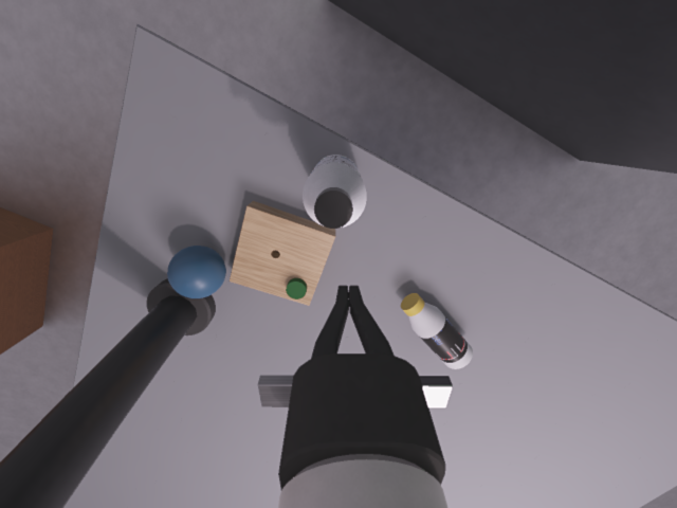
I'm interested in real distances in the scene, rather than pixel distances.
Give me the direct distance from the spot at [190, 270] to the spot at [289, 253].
0.114 metres
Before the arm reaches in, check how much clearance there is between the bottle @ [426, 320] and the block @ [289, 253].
0.120 metres
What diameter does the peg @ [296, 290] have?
0.027 metres
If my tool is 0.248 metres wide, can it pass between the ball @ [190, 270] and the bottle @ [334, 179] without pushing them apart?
no
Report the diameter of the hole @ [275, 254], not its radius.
0.012 metres
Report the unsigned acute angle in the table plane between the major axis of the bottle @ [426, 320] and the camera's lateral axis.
49 deg
